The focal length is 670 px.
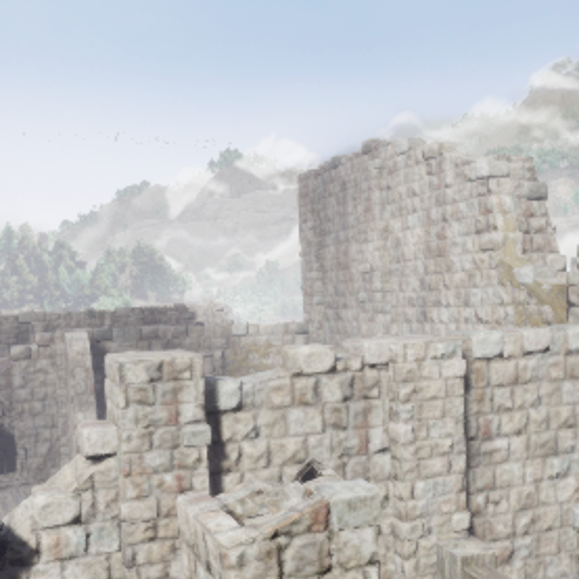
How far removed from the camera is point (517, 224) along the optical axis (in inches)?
691

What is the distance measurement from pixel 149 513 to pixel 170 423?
52.1 inches

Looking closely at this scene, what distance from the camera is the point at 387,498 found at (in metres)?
11.4

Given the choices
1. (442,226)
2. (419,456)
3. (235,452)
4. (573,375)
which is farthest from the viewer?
(442,226)

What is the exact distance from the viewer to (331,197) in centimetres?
2571

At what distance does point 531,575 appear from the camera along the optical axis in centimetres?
1260

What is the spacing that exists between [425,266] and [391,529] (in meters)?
10.3

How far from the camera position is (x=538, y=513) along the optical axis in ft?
41.7

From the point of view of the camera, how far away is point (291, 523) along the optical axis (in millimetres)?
4959

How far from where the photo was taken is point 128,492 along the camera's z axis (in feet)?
30.6

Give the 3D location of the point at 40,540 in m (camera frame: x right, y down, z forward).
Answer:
(-3.56, 3.60, 9.14)

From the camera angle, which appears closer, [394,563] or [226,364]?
[394,563]

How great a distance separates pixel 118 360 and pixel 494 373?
6.90m

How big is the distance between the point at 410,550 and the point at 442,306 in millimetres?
9512

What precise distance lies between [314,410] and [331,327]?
600 inches

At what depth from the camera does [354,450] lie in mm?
11192

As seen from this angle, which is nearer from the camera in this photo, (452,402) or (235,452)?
(235,452)

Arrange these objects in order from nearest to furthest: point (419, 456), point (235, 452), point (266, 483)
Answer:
1. point (266, 483)
2. point (235, 452)
3. point (419, 456)

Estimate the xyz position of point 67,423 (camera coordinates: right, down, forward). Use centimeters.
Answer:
(-773, 473, 2259)

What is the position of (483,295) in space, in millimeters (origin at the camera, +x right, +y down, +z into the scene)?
(5048, 258, 17863)

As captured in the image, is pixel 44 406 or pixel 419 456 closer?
pixel 419 456

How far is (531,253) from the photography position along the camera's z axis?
723 inches

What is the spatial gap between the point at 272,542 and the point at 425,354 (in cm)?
697
